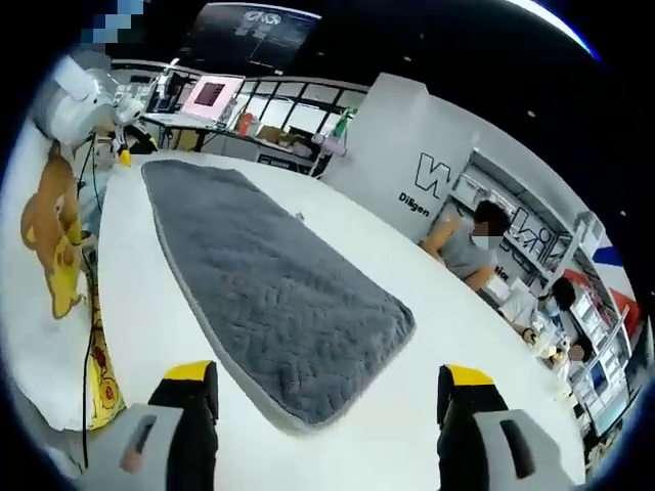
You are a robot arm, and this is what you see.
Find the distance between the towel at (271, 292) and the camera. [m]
It's 0.252m away.
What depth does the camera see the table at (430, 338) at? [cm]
35.6cm, roughly.
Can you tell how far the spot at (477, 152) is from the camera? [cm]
Roughly 161.3cm from the viewpoint.
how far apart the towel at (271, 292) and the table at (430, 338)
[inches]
Just about 11.8in.
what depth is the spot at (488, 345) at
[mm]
449mm from the camera.
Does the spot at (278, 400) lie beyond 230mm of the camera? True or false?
false
